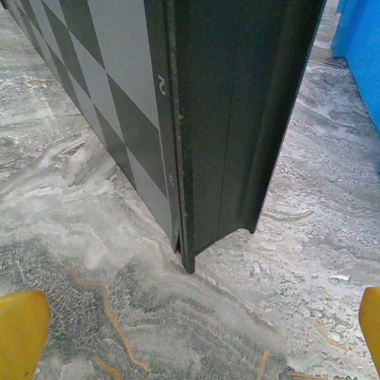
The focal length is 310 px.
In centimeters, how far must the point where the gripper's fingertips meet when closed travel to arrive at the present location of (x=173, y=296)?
5.9

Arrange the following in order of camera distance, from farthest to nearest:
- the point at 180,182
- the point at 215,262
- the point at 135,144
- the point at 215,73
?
1. the point at 215,262
2. the point at 135,144
3. the point at 180,182
4. the point at 215,73

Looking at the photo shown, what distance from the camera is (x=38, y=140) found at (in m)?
0.214

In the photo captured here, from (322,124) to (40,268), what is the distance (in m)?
0.199

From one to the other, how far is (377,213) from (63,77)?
22.3cm

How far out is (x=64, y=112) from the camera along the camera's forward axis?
231 mm

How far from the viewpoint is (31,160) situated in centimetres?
20.3

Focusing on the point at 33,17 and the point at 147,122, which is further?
the point at 33,17

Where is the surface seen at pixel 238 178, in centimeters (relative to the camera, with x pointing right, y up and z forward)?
(1.9, 0.4, 12.2)

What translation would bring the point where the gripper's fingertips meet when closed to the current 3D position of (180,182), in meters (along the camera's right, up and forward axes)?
(-0.007, 0.038, 0.009)

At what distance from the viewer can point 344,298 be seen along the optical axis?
14.6cm

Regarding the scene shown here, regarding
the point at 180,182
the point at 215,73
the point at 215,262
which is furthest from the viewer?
the point at 215,262

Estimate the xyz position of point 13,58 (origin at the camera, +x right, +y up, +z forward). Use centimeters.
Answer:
(-15.6, 11.6, 27.6)

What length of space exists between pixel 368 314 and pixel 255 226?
7.8 cm

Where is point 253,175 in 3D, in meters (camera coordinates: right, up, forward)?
(0.026, 0.006, 0.126)

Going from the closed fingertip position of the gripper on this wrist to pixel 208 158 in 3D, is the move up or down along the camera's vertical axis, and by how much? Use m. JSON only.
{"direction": "up", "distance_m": 0.045}

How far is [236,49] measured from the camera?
0.072 metres

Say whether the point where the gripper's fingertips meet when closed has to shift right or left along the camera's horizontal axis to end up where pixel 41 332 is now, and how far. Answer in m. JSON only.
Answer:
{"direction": "left", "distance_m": 0.047}

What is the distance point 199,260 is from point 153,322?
0.037 m

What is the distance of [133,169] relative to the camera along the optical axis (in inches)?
6.25

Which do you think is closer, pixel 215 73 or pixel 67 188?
pixel 215 73

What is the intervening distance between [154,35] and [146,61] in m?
0.012

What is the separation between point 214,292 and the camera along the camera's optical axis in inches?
5.88

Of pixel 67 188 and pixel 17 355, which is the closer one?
pixel 17 355

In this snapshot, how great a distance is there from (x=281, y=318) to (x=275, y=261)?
0.028 metres

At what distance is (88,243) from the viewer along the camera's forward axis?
6.56 inches

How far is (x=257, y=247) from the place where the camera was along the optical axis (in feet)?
0.533
